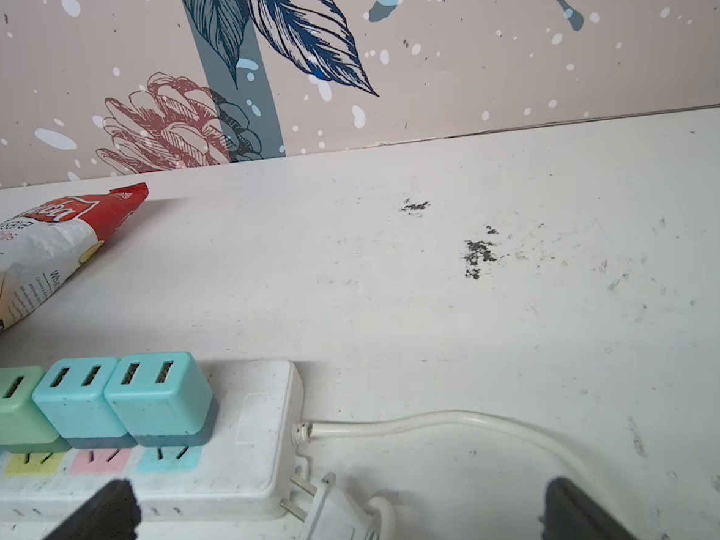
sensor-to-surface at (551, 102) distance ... 52.1 cm
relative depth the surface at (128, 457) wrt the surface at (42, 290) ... -15.0 cm
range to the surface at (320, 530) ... 19.3 cm
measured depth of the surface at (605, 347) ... 26.6 cm
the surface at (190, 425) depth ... 20.8 cm
